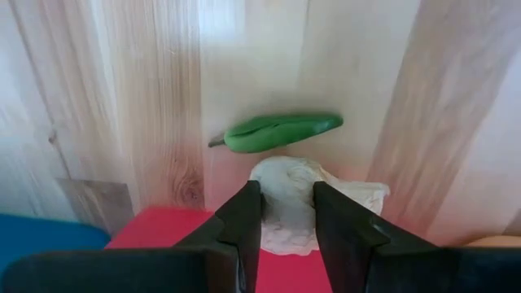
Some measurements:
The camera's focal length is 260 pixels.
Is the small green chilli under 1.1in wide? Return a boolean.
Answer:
True
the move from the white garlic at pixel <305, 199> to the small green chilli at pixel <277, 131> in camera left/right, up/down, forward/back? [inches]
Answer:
Left by 0.4in, up by 1.1in, forward by 0.6in.
